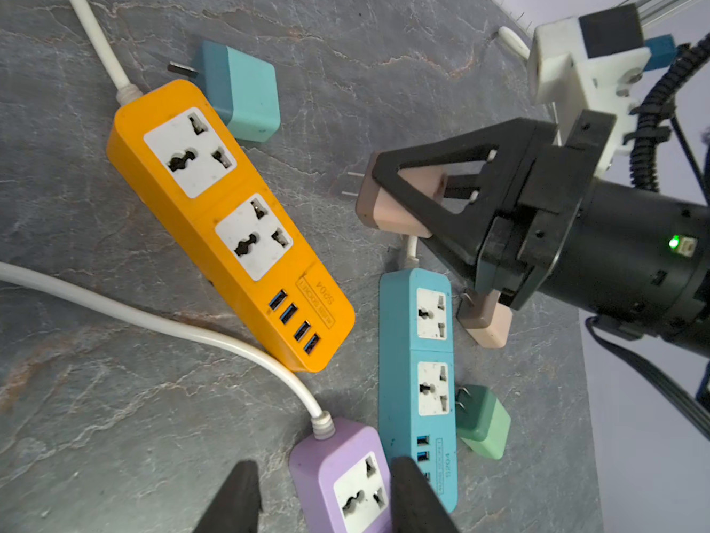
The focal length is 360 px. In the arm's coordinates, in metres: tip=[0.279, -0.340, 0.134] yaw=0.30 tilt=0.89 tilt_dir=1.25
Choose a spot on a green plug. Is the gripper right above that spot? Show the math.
Green plug: pixel (484, 420)
Spot straight below the gripper: (180, 424)
Error right in the picture ≈ 0.234 m
Error up in the picture ≈ -0.014 m
Picture right, in the arm's axes = (cos(yaw), sin(yaw)) = (cos(0.30), sin(0.30)) = (0.955, 0.296)
Picture up, in the arm's axes = (-sin(yaw), cos(yaw)) = (-0.296, 0.955)
Move = error right × picture right + error up × picture up = 0.234 × (0.955, 0.296) + (-0.014) × (-0.296, 0.955) = (0.228, 0.056) m
Goal = tip + move = (0.279, -0.340) + (0.228, 0.056) = (0.507, -0.284) m
Distance to move = √(0.228² + 0.056²) = 0.235 m
Lined up (within 0.02 m)? 0.235 ≥ 0.02, so no
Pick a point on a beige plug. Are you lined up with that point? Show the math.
Beige plug: pixel (484, 315)
Spot straight below the gripper: (180, 424)
Error right in the picture ≈ 0.246 m
Error up in the picture ≈ 0.066 m
Picture right, in the arm's axes = (cos(yaw), sin(yaw)) = (cos(0.30), sin(0.30)) = (0.955, 0.296)
Picture up, in the arm's axes = (-sin(yaw), cos(yaw)) = (-0.296, 0.955)
Move = error right × picture right + error up × picture up = 0.246 × (0.955, 0.296) + 0.066 × (-0.296, 0.955) = (0.215, 0.136) m
Goal = tip + move = (0.279, -0.340) + (0.215, 0.136) = (0.494, -0.204) m
Distance to move = √(0.215² + 0.136²) = 0.254 m
Lined up (within 0.02 m)? 0.254 ≥ 0.02, so no
